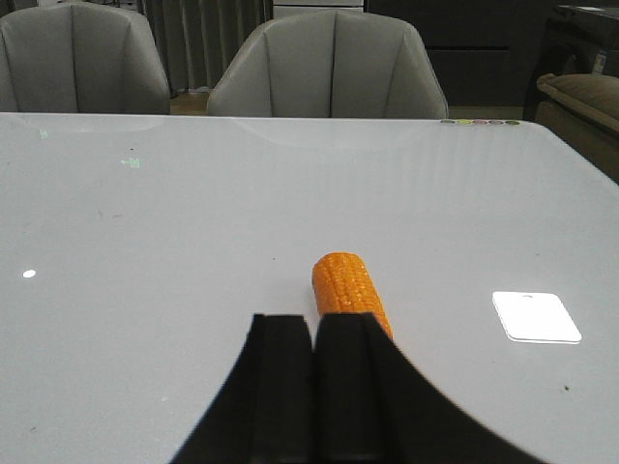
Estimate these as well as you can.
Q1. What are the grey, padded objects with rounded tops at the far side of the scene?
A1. They are chairs.

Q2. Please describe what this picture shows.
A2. The picture shows a dark gripper in front of a bumpy orange object on a white table, with a white square patch to the right and grey chairs behind.

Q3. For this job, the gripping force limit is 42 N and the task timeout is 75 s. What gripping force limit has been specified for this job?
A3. The gripping force limit is 42 N.

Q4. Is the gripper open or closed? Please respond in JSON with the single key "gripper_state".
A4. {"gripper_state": "closed"}

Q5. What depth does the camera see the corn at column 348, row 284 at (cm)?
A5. Roughly 35.4 centimeters.

